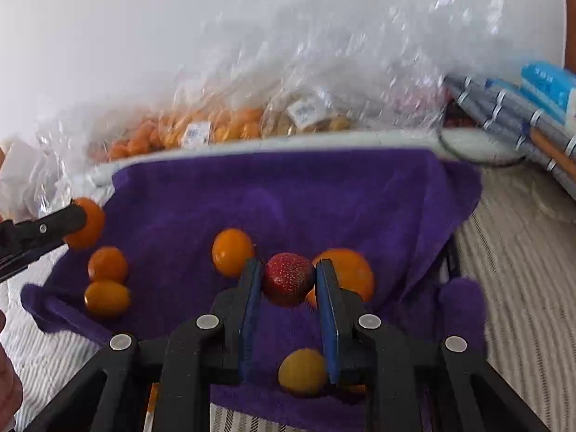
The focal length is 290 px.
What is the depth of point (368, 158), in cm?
24.1
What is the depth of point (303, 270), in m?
0.111
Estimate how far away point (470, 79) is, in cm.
23.4
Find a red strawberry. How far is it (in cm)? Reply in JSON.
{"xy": [287, 279], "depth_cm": 10.8}
